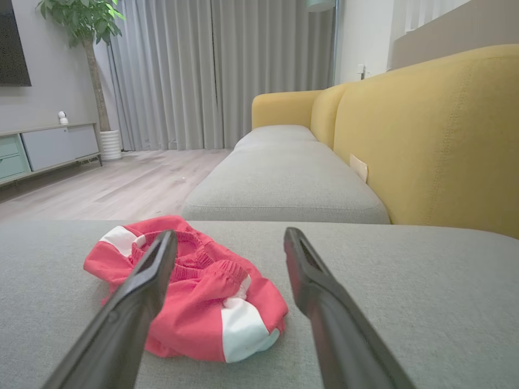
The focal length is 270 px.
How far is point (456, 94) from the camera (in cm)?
48.7
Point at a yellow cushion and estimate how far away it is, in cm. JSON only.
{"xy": [455, 123], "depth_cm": 49.3}
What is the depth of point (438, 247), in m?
0.378
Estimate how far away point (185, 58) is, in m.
3.550
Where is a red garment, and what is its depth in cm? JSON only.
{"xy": [217, 323], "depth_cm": 20.0}
